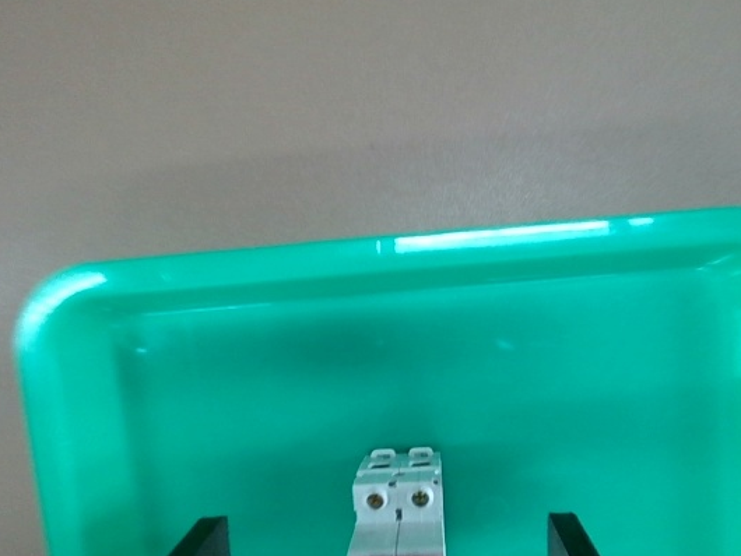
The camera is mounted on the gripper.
1. How far in front of the tool tip does the breaker sit along the tool axis, ignoring sideways offset? Answer in inches.
1.3 inches.
2. I need to point straight at the green tray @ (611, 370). How much left/right, how much up/down? Answer in inches.
3.8 inches right, then 1.2 inches up.
3. What forward distance along the tool axis separates the fingertips from the green tray? Answer in inches.
3.4 inches.
4. Gripper needs to face the breaker. What's the shift across and up/down? Answer in inches.
0.1 inches right, then 1.0 inches down.
